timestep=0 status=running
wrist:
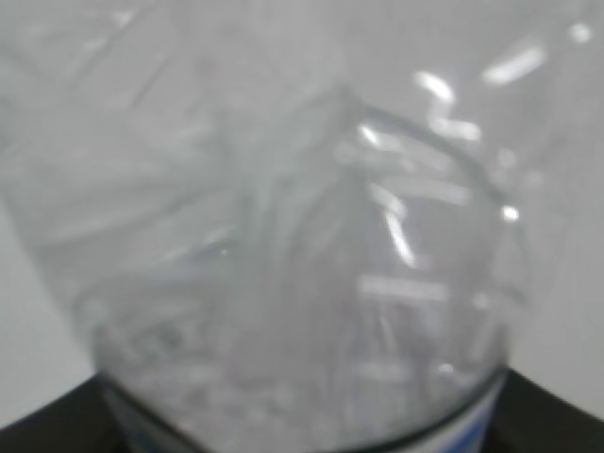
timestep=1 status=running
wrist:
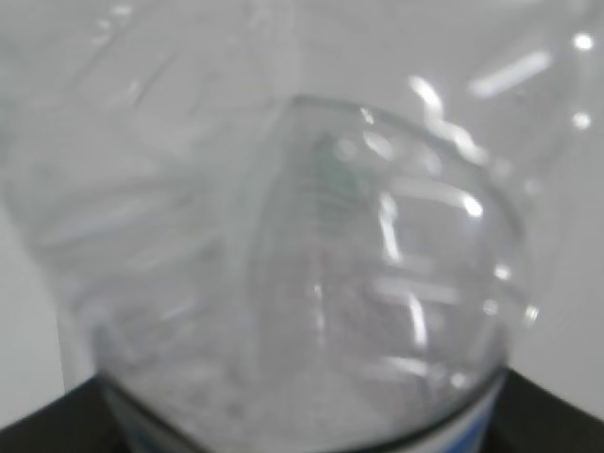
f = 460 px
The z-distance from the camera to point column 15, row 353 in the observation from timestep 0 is 292mm.
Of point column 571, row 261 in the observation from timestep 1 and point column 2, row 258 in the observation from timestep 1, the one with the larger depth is point column 2, row 258 in the observation from timestep 1.
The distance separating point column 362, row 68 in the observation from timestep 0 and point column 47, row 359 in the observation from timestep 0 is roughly 285mm.
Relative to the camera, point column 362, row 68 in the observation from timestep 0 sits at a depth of 306mm.
